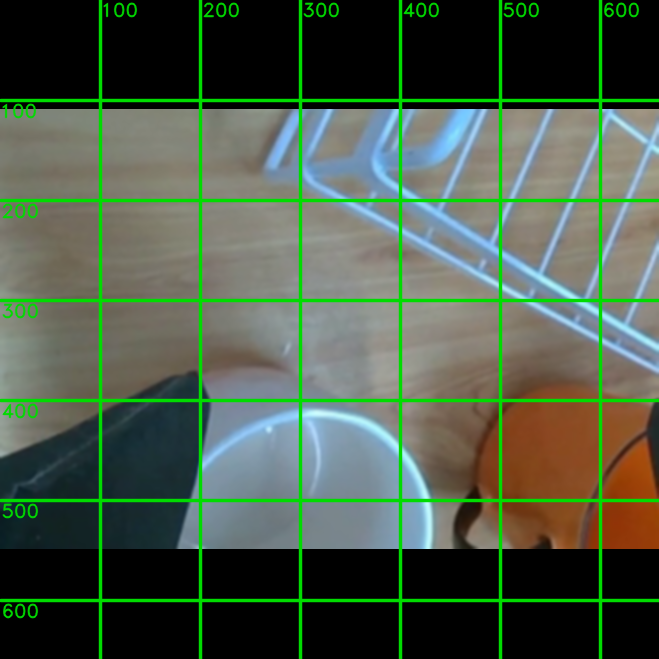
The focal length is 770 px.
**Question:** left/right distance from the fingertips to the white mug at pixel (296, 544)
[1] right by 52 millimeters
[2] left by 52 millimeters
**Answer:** [2]

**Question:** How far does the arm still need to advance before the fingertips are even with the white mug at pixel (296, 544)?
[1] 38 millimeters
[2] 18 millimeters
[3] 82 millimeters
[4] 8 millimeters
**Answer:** [1]

